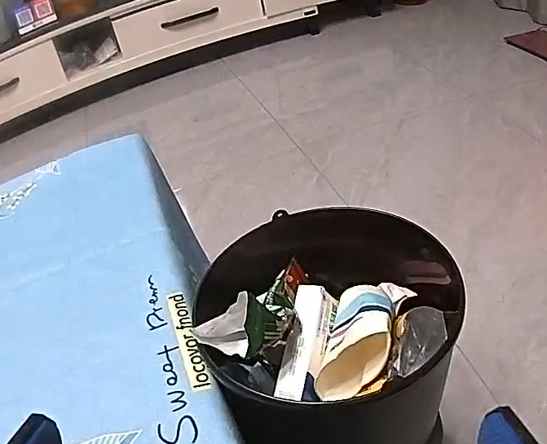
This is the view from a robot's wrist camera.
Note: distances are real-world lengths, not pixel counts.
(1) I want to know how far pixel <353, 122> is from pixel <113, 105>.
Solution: Approximately 3.3 ft.
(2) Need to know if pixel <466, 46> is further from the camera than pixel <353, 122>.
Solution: yes
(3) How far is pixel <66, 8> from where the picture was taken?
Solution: 5.7 ft from the camera.
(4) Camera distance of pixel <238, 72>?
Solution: Roughly 6.2 ft.
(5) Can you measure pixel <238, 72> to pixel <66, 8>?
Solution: I get 2.4 ft.
